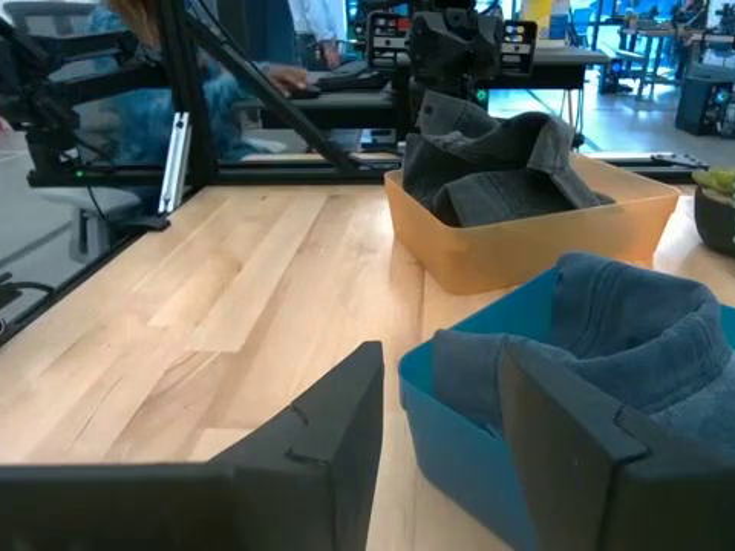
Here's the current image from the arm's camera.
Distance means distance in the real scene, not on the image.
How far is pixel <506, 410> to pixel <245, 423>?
Around 25.0 centimetres
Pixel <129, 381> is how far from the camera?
Around 35.9 centimetres
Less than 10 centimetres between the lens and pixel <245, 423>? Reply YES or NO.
NO
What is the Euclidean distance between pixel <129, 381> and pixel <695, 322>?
Around 35.1 centimetres
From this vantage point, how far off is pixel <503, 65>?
Around 54.0 centimetres
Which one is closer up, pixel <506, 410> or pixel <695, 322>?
Pixel <506, 410>
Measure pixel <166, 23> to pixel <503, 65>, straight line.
Around 45.0 centimetres
